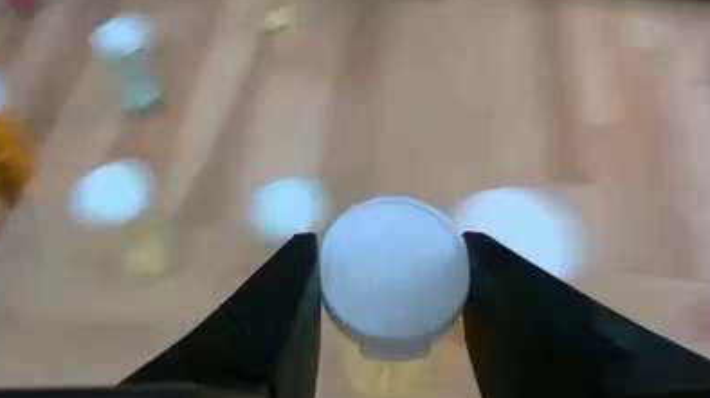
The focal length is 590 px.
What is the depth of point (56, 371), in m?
0.248
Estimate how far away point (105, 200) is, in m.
0.226
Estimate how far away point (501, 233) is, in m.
0.214
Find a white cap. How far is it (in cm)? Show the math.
Position in the image: (393, 256)
Edge pixels: (395, 197), (395, 359)
Apparent size = 359 − 197 = 162 px
Actual size ≈ 2.8 cm
Depth = focal length × actual size / apparent size = 590 × 2.8 / 162 = 10.2 cm
